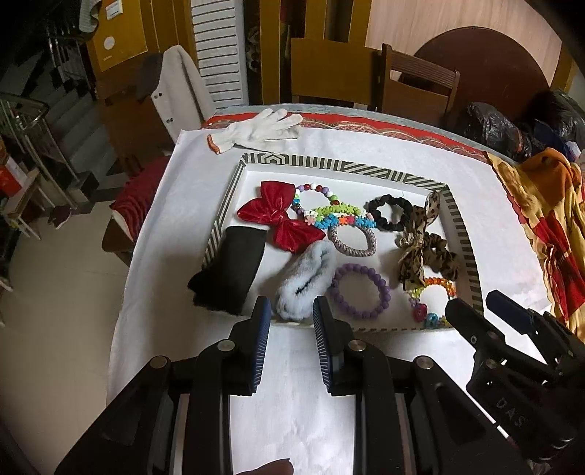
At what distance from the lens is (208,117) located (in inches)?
29.76

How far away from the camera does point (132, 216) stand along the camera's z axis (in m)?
0.69

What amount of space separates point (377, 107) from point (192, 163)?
0.78 meters

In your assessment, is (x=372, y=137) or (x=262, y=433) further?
(x=372, y=137)

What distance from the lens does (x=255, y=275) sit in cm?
22.8

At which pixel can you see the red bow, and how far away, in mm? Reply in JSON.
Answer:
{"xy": [280, 219], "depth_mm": 264}

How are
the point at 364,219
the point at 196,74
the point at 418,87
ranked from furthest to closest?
the point at 418,87 → the point at 196,74 → the point at 364,219

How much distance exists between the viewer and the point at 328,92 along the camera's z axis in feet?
2.52

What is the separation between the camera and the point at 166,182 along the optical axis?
0.34 metres

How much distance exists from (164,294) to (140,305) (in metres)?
0.04

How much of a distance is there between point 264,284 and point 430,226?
0.25 meters

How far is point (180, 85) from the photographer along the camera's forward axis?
0.60m

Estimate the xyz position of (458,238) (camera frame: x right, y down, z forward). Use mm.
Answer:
(241, -11, 264)

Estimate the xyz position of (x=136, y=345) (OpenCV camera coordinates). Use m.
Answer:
(-0.185, 0.118, 0.199)

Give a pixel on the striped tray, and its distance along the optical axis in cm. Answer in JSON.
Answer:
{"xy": [344, 166], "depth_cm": 30.7}

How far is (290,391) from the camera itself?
18.9cm

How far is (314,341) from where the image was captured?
0.22m

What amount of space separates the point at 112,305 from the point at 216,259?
1.23 metres

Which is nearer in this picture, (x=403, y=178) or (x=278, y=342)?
(x=278, y=342)
